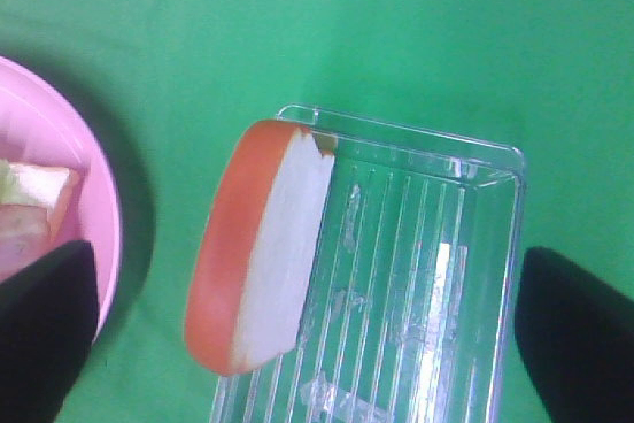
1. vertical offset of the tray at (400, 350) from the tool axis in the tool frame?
About 157 mm down.
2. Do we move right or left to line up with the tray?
Pretty sure it's right.
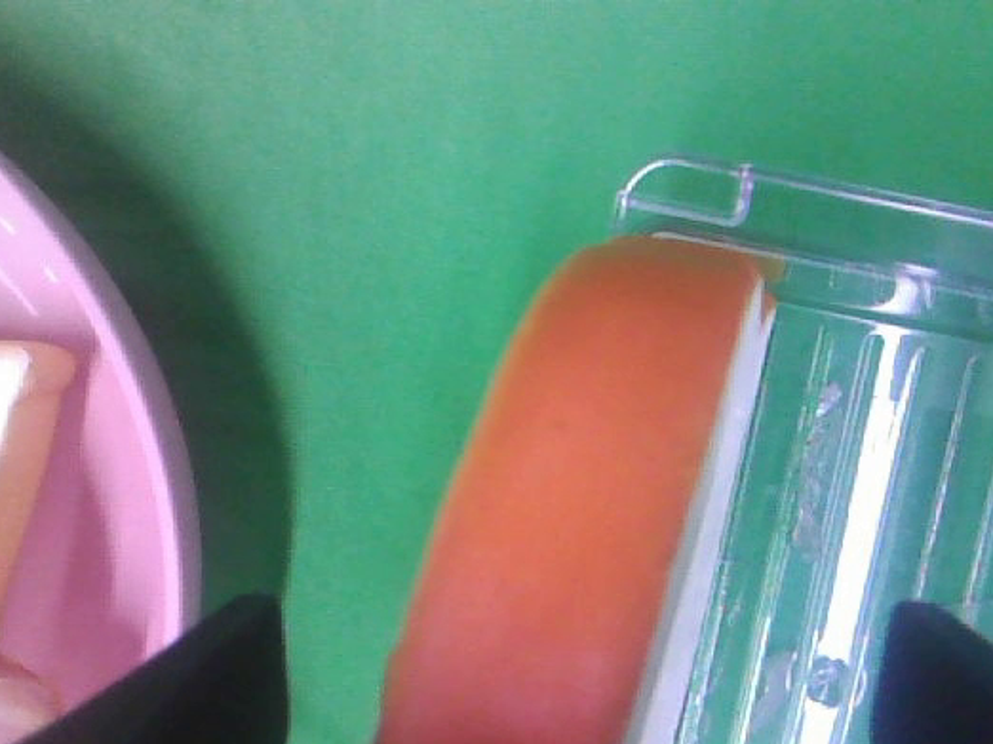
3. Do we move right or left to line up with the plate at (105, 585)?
Pretty sure it's left.
